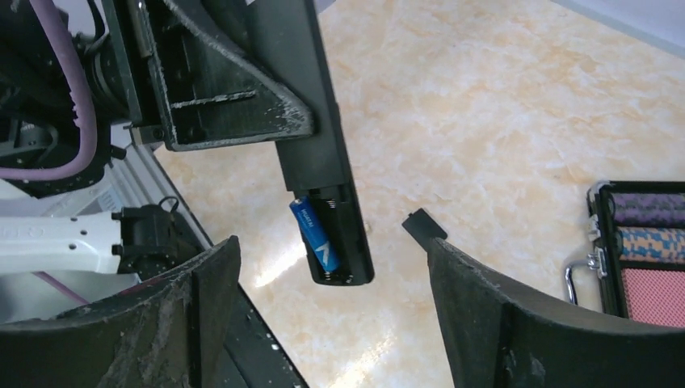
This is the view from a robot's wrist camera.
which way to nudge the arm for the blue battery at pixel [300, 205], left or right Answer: left
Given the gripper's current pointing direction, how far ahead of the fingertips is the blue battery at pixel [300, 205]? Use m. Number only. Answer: 0.030
